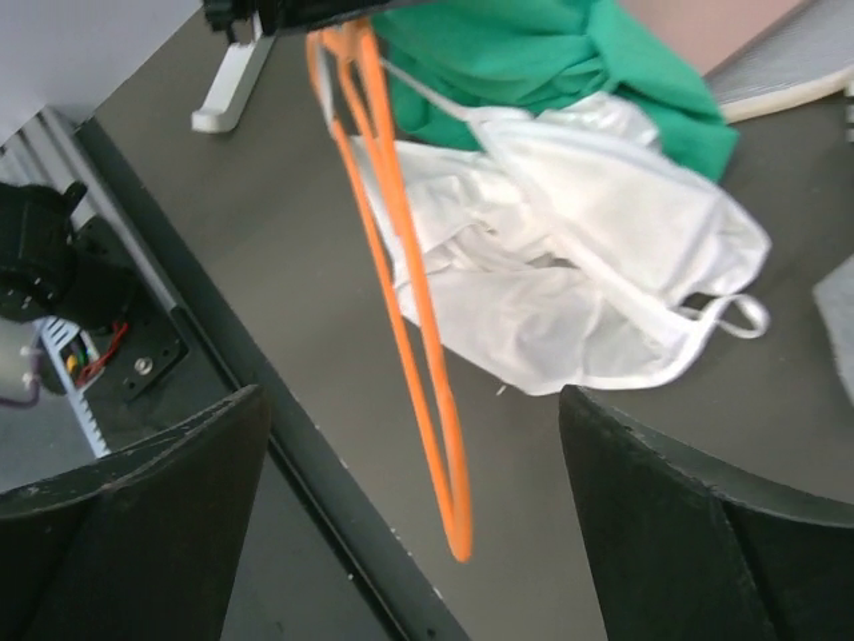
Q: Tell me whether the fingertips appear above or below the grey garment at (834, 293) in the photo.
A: Below.
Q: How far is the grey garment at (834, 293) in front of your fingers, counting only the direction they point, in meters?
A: 0.093 meters.
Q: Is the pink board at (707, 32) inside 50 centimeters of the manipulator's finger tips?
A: Yes.
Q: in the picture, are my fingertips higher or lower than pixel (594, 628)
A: Higher.
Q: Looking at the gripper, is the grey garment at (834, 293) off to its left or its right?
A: Right.
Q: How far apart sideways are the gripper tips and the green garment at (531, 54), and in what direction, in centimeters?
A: 7.2 centimeters to the right.
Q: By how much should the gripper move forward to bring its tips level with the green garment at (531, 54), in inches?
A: 10.4 inches.
